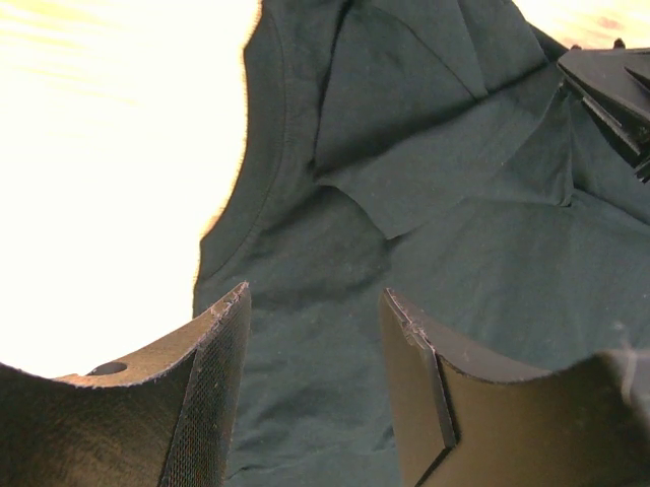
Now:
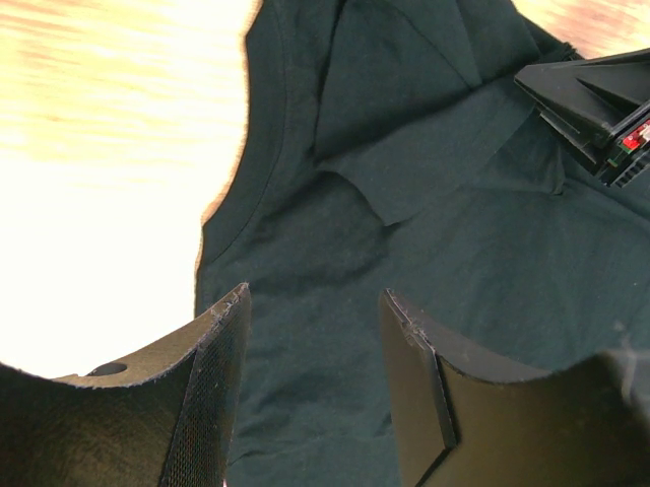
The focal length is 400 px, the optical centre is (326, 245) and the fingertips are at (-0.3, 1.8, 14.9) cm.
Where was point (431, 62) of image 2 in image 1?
[435, 73]
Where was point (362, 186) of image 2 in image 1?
[362, 200]
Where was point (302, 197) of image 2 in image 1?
[301, 211]
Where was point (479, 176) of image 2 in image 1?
[485, 188]
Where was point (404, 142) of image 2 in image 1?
[407, 155]
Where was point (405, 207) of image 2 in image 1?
[407, 220]
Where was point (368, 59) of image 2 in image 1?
[370, 71]
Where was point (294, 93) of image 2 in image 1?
[293, 106]
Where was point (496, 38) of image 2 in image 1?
[502, 47]
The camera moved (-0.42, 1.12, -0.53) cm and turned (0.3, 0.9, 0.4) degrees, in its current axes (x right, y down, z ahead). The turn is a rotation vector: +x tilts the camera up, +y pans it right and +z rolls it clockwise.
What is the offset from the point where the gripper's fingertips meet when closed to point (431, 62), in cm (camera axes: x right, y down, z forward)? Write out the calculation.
Same point in image 1: (435, 73)
Lens distortion: small
With the camera's turn undone = (435, 73) rotated by (-0.3, -0.9, -0.4) degrees = (427, 75)
Shift in y = 75 - 62 = 13 px
Pixels from centre = 75 - 245 = -170 px
Depth = (focal length * move down - pixels from centre * move ahead) / shift = (400 * 1.12 - (-170) * (-0.53)) / 13 = (448 - 90.1) / 13 = 357.9 / 13 = 27.5 cm
Right of the camera = (x - centre x) * depth / focal length = (431 - 326) * 27.5 / 400 = 7.2 cm
Down from the camera = (y - centre y) * depth / focal length = (62 - 245) * 27.5 / 400 = -12.6 cm
Offset = (right, down, depth) - fingertips = (7.2, -12.6, 27.5) - (-0.3, 1.8, 14.9) = (7.5, -14.4, 12.6) cm
Would the fingertips close on that exact spot? no
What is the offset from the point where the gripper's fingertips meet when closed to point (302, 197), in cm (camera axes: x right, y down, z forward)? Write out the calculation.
Same point in image 1: (301, 211)
Lens distortion: small
With the camera's turn undone = (301, 211) rotated by (-0.3, -0.9, -0.4) degrees = (294, 213)
Shift in y = 213 - 197 = 16 px
Pixels from centre = 213 - 245 = -32 px
Depth = (focal length * move down - pixels from centre * move ahead) / shift = (400 * 1.12 - (-32) * (-0.53)) / 16 = (448 - 16.96) / 16 = 431.04 / 16 = 26.9 cm
Right of the camera = (x - centre x) * depth / focal length = (302 - 326) * 26.9 / 400 = -1.6 cm
Down from the camera = (y - centre y) * depth / focal length = (197 - 245) * 26.9 / 400 = -3.2 cm
Offset = (right, down, depth) - fingertips = (-1.6, -3.2, 26.9) - (-0.3, 1.8, 14.9) = (-1.3, -5.0, 12.0) cm
Would the fingertips close on that exact spot? no
